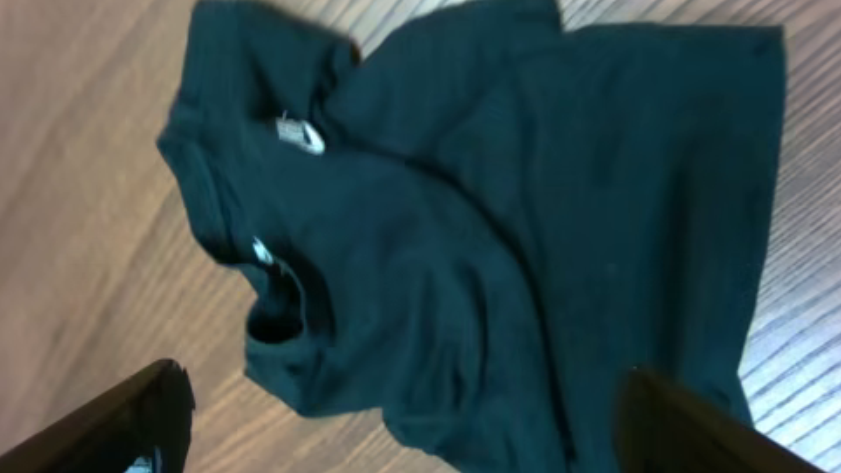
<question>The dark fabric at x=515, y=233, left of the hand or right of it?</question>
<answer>Right.</answer>
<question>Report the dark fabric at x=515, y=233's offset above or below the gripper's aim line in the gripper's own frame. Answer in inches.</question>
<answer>3.3 in down.</answer>
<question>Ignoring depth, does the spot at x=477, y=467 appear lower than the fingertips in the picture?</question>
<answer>Yes.</answer>
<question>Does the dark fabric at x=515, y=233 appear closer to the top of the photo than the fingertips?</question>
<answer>Yes.</answer>
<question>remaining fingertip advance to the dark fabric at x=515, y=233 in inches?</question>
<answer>Approximately 8.0 in.</answer>
